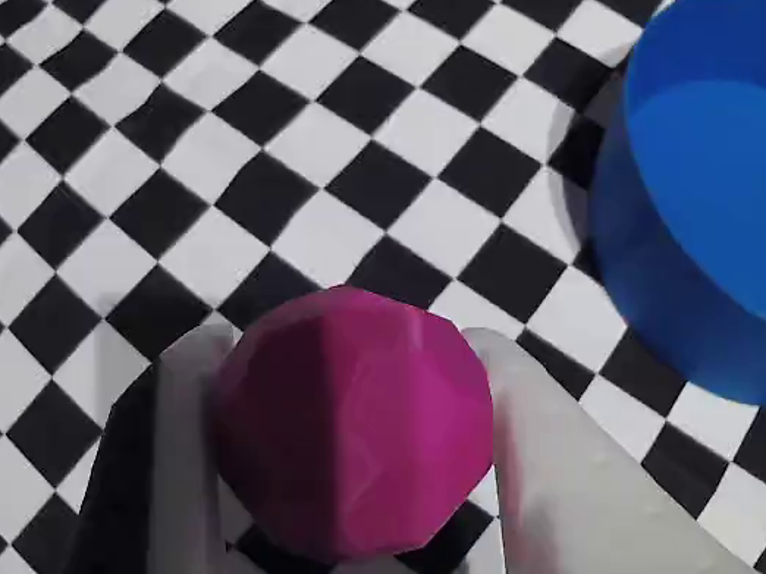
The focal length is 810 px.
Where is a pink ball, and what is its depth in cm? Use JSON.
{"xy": [352, 401], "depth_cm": 8.3}
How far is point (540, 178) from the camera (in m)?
0.202
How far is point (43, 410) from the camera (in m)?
0.175
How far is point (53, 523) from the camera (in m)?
0.161
